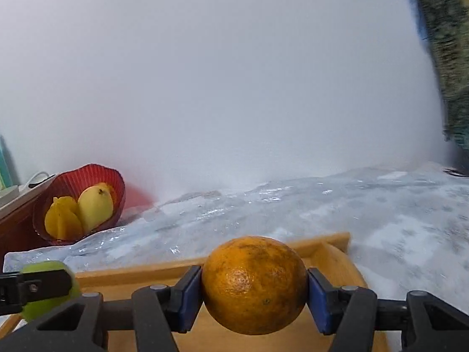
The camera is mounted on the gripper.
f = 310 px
Does the orange at pixel (255, 281) measure less than 3 centimeters from side to side?
Answer: No.
Guess how far the orange at pixel (255, 281) is from the lens. Measure in cm. Just the number.
Answer: 11.8
